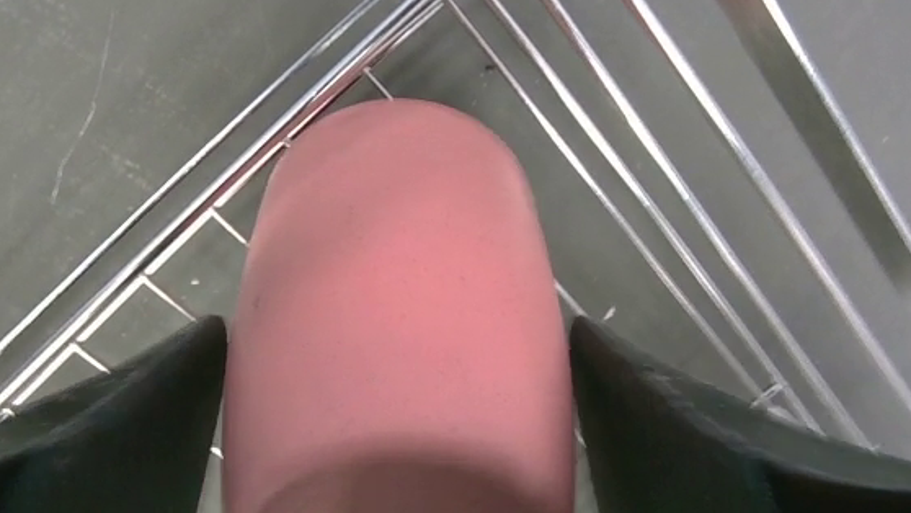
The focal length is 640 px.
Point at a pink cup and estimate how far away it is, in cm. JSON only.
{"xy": [399, 474], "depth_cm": 9.5}
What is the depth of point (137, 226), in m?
0.206
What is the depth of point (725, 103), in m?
0.233
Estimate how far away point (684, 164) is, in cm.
23.7
